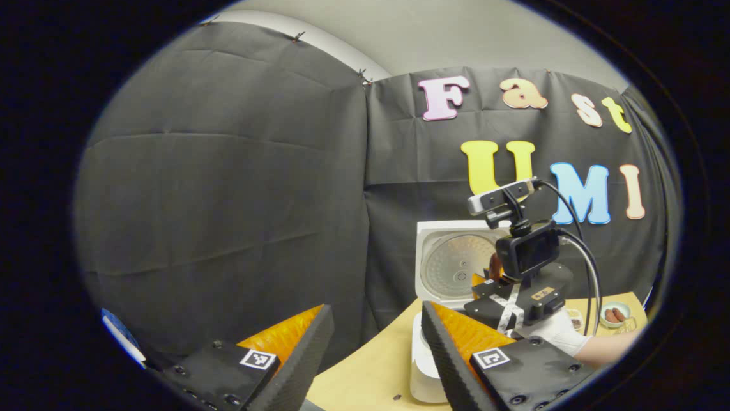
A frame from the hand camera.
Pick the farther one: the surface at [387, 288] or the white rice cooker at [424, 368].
surface at [387, 288]

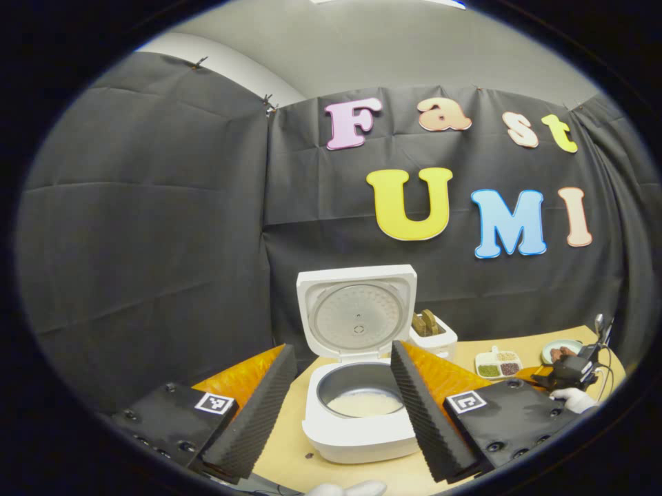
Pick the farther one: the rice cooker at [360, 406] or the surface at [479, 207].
surface at [479, 207]

